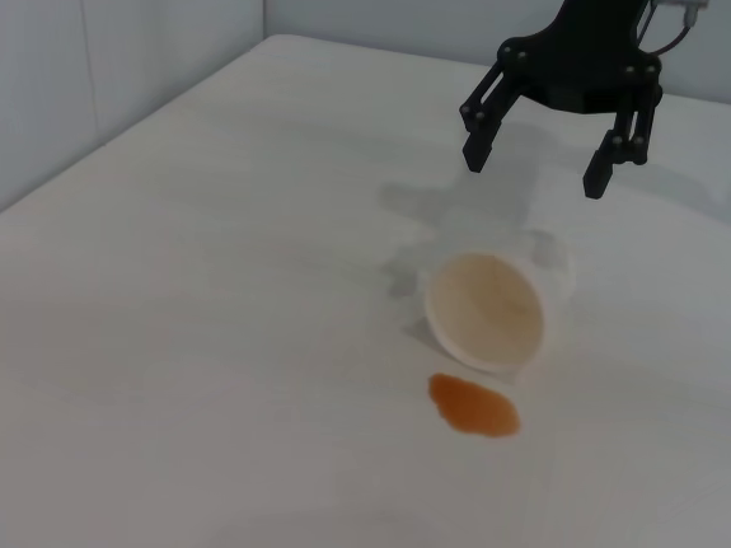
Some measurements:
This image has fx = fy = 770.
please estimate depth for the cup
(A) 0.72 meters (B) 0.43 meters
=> B
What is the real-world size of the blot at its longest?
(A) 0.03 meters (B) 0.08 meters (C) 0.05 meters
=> C
